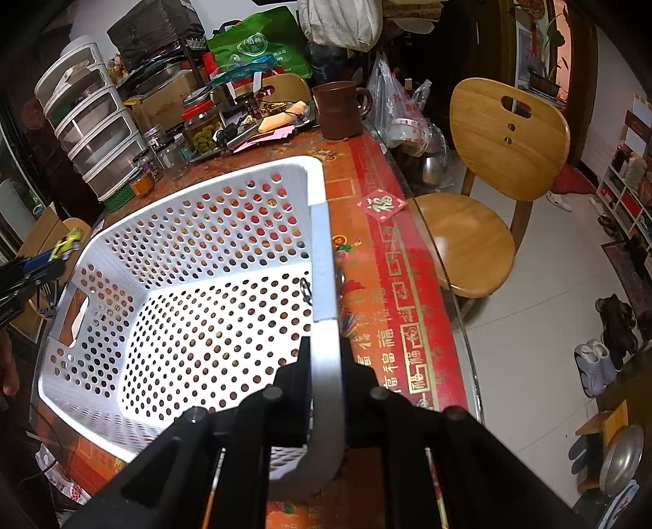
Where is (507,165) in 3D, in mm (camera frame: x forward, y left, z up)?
(552, -560, 348)

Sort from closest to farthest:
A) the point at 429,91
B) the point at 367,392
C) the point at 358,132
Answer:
the point at 367,392 → the point at 358,132 → the point at 429,91

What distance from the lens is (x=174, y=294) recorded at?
28.0 cm

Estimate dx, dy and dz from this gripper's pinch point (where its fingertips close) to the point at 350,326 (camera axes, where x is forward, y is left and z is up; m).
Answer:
(0.100, -0.024, -0.007)

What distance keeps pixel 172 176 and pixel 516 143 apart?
0.973 metres

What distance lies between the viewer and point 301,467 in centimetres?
6.8

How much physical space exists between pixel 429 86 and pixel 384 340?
79.3cm

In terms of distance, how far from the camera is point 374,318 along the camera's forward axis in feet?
0.752

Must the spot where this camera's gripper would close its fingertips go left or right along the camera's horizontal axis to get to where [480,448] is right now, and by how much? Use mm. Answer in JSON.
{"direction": "right", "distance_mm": 46}

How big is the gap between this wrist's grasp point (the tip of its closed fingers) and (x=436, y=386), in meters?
0.119

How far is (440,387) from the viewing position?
0.588 ft

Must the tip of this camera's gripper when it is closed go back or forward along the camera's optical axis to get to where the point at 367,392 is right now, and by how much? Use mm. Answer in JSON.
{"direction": "back", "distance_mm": 46}

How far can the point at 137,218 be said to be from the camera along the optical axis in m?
0.205

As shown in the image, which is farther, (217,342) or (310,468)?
(217,342)

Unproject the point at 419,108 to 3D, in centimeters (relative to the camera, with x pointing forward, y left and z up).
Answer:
(60.7, -30.0, 53.8)

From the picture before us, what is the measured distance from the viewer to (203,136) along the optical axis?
50.6cm

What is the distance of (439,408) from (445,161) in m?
0.872

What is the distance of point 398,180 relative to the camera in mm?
340

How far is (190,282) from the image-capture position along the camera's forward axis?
0.922 ft

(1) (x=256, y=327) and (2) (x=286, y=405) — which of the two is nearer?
(2) (x=286, y=405)

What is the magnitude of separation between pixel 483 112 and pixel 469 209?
35.8cm

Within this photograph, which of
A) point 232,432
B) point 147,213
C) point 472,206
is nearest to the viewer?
point 232,432

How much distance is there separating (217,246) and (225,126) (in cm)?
46.6

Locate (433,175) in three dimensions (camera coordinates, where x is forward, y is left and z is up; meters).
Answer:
(0.806, -0.407, 0.387)

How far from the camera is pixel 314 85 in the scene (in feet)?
2.736

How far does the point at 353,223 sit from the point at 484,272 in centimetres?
53.8

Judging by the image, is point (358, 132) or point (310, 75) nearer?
point (358, 132)
